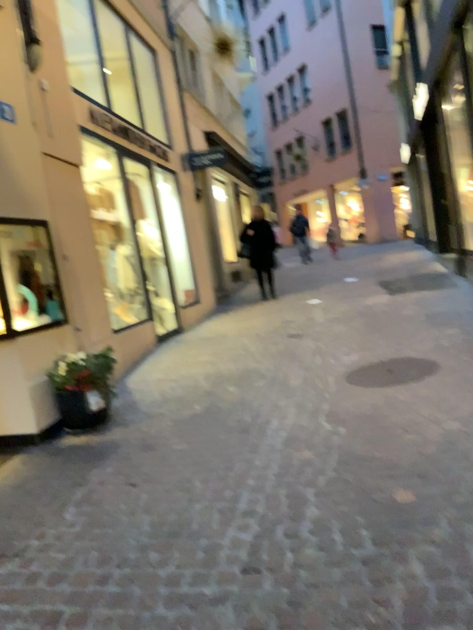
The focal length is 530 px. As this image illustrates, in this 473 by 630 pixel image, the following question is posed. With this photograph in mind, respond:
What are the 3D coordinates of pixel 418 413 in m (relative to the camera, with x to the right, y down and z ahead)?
(1.12, 0.64, 3.23)

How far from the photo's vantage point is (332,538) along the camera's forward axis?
2176 millimetres

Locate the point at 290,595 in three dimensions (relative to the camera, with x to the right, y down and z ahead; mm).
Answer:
(200, 1037, 1905)

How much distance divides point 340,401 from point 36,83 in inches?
142

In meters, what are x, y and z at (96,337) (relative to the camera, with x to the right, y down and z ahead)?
(-1.29, 0.27, 4.89)

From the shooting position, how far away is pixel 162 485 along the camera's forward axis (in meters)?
2.95

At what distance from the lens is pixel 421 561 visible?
75.6 inches

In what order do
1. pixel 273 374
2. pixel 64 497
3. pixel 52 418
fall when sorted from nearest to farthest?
pixel 64 497 < pixel 52 418 < pixel 273 374

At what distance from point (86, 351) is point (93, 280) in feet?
2.91

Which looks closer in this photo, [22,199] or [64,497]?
[64,497]

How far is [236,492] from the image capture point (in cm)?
273

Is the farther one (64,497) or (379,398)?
(379,398)

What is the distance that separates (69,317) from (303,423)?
2.32 metres

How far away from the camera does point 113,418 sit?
4203 mm

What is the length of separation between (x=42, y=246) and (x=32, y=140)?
87 cm

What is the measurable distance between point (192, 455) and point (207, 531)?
2.93ft

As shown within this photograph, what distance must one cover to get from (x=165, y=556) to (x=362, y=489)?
952 mm

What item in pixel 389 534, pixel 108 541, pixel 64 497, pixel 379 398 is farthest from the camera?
pixel 379 398

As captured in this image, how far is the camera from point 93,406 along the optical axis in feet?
13.2

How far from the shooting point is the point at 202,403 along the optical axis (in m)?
4.28

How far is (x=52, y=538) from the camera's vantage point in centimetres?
258

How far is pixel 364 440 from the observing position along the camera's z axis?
3025 mm
